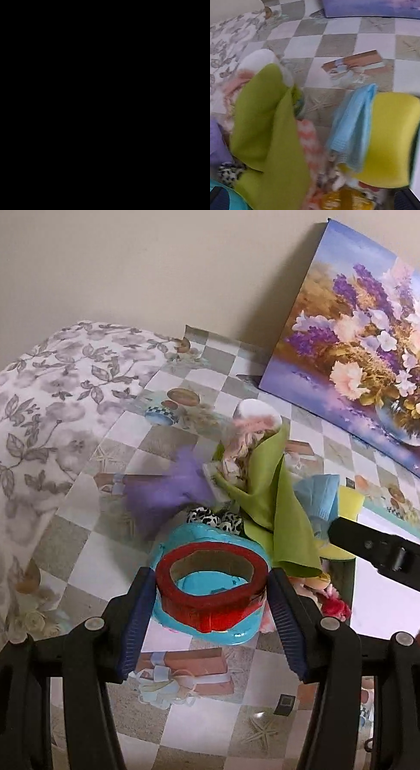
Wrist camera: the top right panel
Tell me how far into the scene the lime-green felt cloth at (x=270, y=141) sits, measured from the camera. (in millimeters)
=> 176 mm.
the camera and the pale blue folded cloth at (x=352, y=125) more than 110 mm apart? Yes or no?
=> Yes.
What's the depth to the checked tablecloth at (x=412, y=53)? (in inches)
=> 10.8 in.
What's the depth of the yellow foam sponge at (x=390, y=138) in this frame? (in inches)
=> 6.9 in.
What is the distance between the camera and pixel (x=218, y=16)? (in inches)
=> 23.4 in.
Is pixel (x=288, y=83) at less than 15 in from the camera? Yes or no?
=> Yes.
